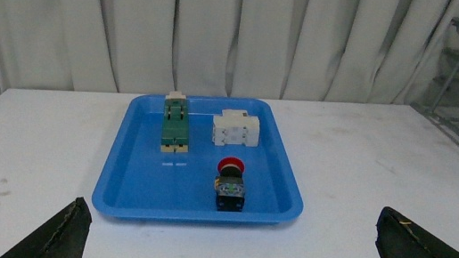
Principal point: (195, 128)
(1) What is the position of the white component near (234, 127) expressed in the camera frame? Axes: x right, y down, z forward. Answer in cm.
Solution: [6.5, -0.2, 58.9]
